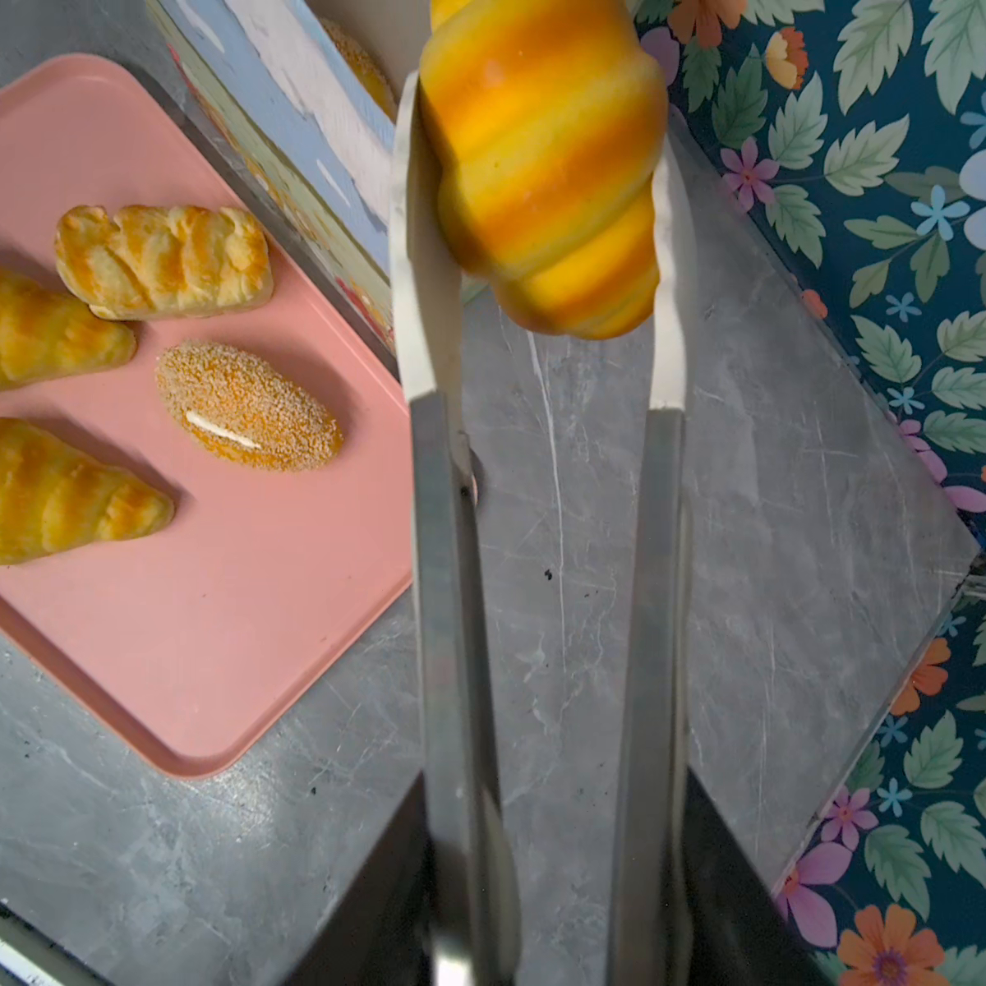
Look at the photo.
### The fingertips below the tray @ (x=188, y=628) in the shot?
yes

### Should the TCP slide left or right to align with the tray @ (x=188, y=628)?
left

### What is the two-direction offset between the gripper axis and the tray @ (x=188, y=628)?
24 cm left; 16 cm down

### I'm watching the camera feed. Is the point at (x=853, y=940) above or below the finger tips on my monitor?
below

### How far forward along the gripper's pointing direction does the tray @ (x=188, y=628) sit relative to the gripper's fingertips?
22 cm

